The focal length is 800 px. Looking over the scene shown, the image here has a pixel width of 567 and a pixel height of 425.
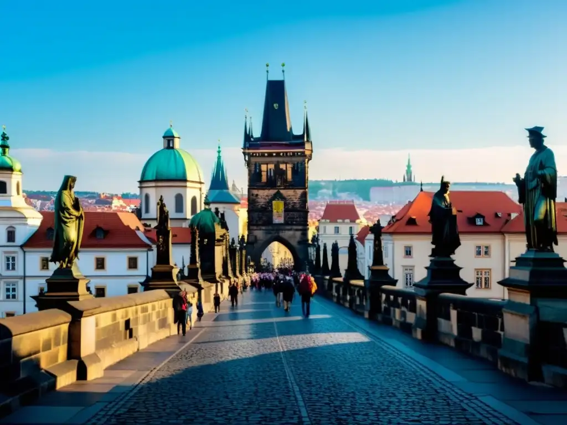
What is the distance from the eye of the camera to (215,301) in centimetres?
3061

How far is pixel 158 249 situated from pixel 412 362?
32.1 feet

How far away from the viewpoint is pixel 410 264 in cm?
7044

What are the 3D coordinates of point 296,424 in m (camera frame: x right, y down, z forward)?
(0.13, 2.18, 8.27)

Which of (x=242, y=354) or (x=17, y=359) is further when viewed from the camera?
(x=242, y=354)

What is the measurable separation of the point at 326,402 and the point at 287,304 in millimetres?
20976

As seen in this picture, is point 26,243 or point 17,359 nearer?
point 17,359

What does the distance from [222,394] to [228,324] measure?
43.9 ft

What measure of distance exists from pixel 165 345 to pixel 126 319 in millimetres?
2678

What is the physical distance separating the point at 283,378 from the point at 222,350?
4.35 m

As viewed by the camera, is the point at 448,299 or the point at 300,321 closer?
the point at 448,299

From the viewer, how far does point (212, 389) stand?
10.5 metres

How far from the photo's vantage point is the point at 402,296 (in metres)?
19.9

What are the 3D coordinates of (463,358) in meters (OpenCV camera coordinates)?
(2.97, 2.40, 13.26)

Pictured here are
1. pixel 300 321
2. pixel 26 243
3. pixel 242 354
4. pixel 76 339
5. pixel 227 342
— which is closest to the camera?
pixel 76 339

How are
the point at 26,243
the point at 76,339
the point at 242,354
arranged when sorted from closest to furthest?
the point at 76,339
the point at 242,354
the point at 26,243

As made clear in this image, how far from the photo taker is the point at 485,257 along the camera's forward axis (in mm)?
69188

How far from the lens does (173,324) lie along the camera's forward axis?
66.0 ft

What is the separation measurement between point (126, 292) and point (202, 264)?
40.3 metres

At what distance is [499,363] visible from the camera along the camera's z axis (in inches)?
458

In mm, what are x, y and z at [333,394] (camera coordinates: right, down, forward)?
(631, 2290, 10125)

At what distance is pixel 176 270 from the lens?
21.2 metres

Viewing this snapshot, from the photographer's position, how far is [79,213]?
11.9 m
